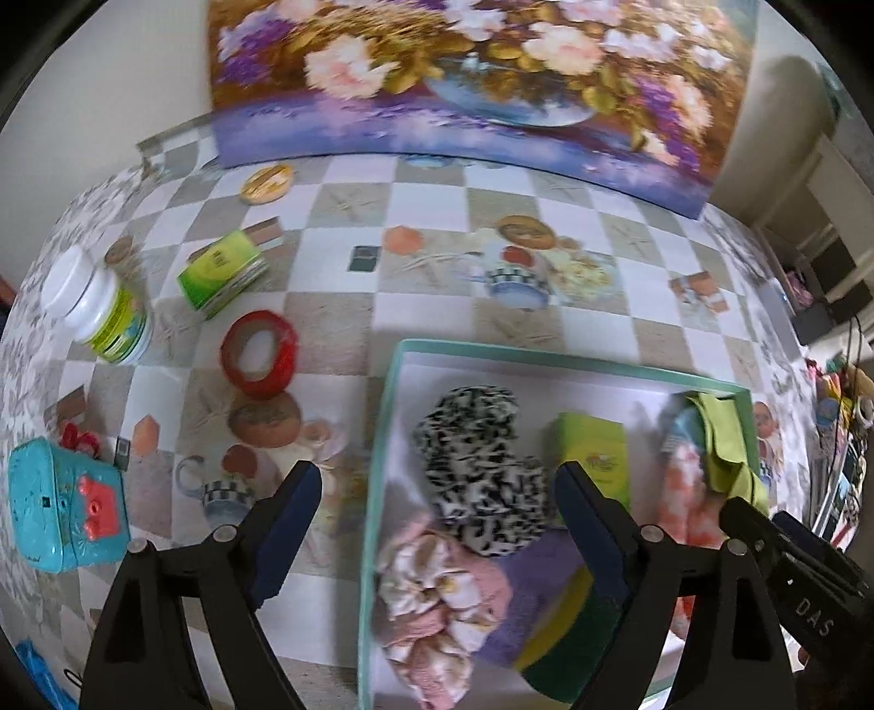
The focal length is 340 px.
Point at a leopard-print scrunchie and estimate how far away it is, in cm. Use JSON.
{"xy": [481, 470], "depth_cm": 13.9}
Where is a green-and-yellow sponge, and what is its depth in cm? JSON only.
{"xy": [568, 639], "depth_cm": 12.6}
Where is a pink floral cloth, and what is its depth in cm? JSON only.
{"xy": [437, 596], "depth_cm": 13.2}
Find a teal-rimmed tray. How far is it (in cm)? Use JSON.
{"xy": [547, 358], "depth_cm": 18.5}
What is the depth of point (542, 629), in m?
0.137
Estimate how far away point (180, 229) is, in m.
0.236
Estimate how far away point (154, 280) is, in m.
0.214
